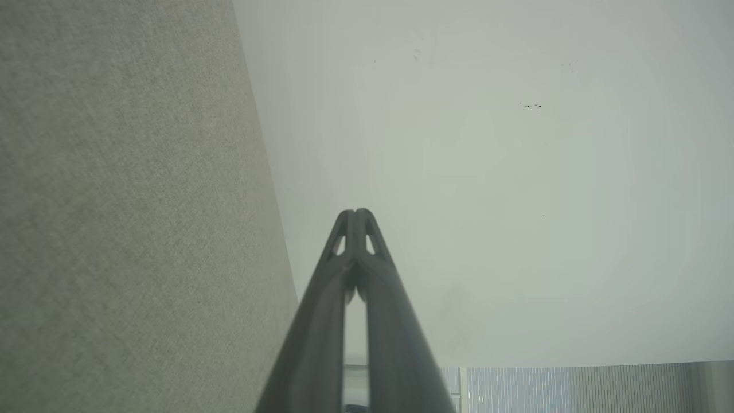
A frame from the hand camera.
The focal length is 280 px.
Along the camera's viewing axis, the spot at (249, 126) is 0.305 meters out.
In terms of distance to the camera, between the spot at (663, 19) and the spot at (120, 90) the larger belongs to the spot at (663, 19).
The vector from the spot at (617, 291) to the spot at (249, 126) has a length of 1.137 meters.
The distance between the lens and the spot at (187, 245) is 0.198 meters.
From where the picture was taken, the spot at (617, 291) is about 0.850 meters away.
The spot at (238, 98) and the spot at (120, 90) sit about 0.138 meters from each other.
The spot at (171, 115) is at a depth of 0.183 meters.
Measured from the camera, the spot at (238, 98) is 0.276 meters away.
